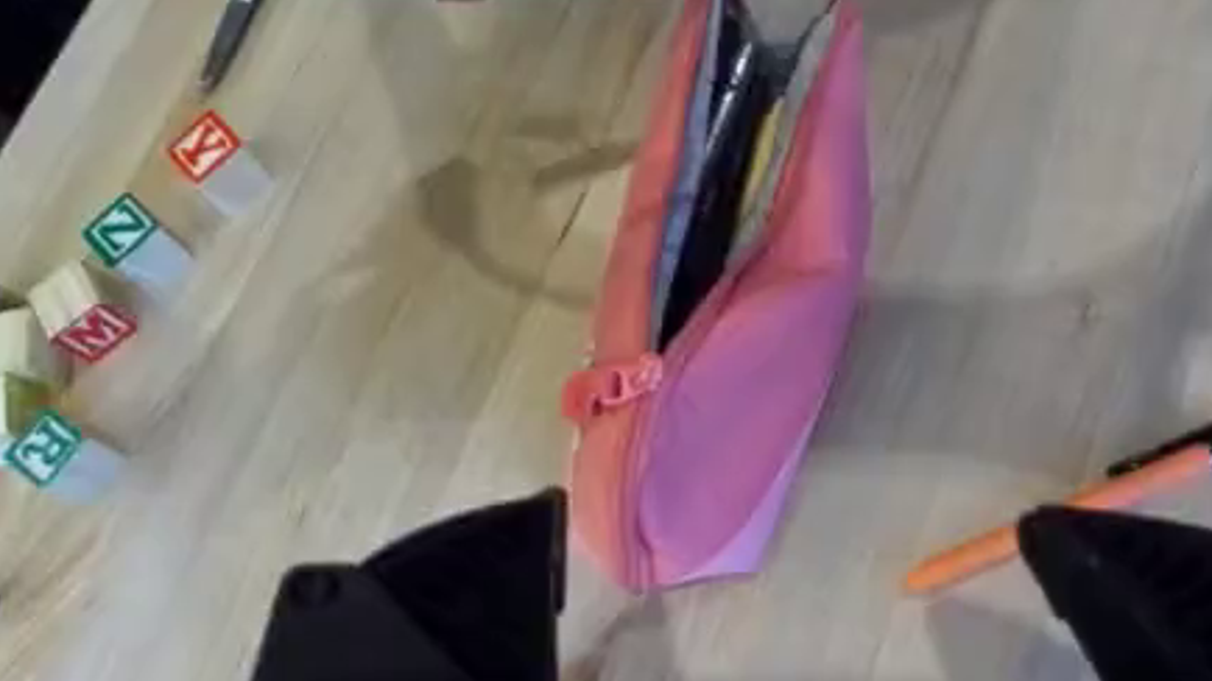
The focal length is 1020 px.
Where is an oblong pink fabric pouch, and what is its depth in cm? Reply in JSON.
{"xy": [693, 403], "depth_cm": 32.4}
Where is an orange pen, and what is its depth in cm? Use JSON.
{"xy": [1165, 467], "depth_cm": 35.8}
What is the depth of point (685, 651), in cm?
38.4
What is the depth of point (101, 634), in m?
0.440
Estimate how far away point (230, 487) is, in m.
0.448
